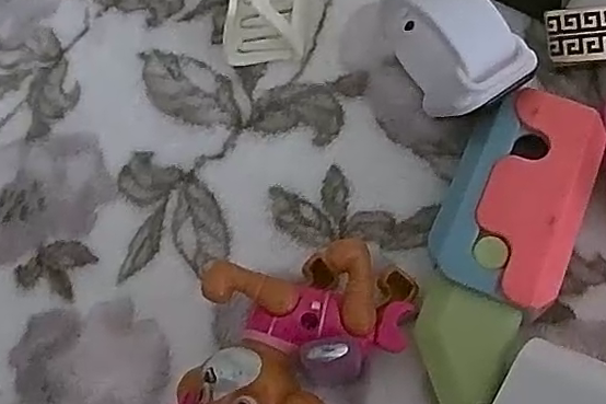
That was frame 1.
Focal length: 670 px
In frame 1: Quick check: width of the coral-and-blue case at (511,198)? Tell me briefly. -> The width across the coral-and-blue case at (511,198) works out to 42 mm.
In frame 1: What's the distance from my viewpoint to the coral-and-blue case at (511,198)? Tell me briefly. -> The distance between the lens and the coral-and-blue case at (511,198) is 192 mm.
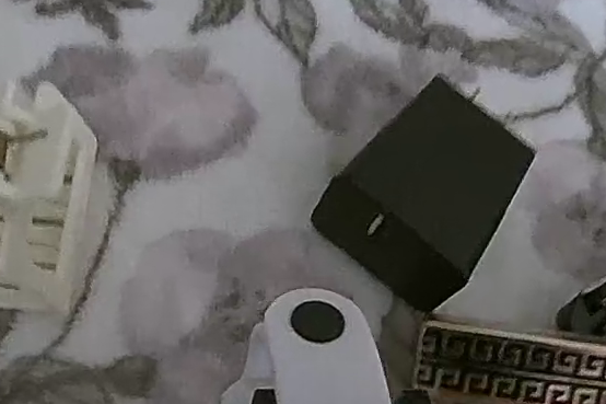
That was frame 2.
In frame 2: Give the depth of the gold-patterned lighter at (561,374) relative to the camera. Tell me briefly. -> The gold-patterned lighter at (561,374) lies at roughly 159 mm from the camera.
